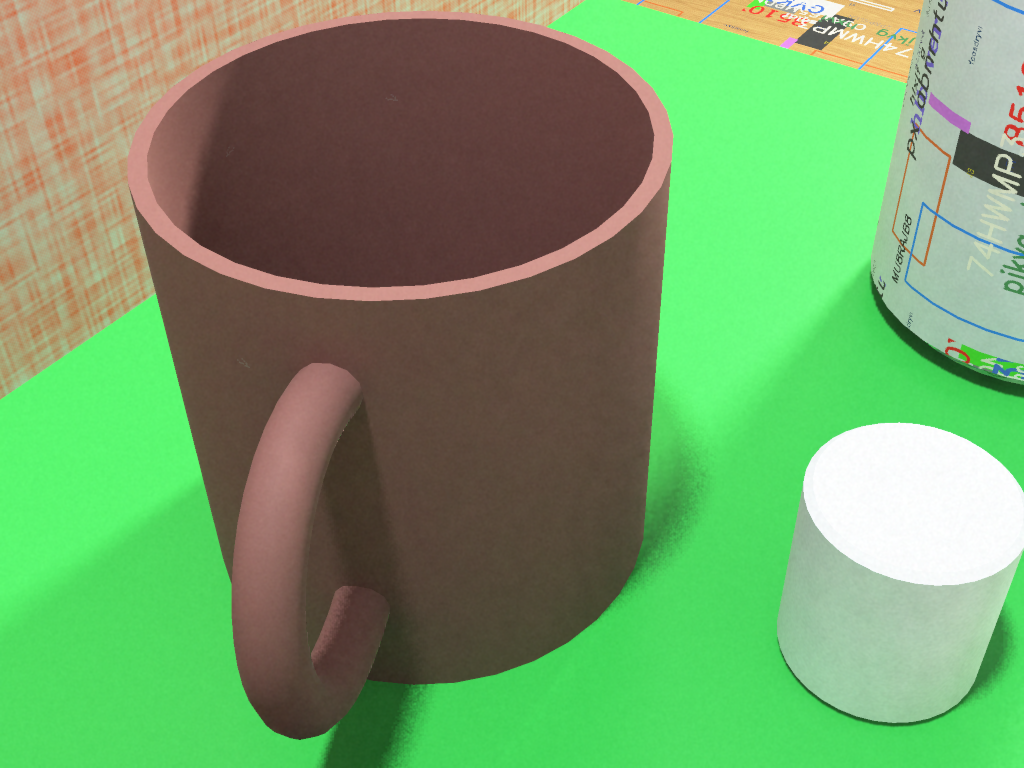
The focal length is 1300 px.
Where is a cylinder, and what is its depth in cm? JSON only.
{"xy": [898, 569], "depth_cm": 20.0}
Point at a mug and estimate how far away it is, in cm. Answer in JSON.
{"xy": [432, 383], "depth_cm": 18.5}
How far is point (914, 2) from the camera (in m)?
2.069
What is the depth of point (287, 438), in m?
0.171
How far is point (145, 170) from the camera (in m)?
0.200
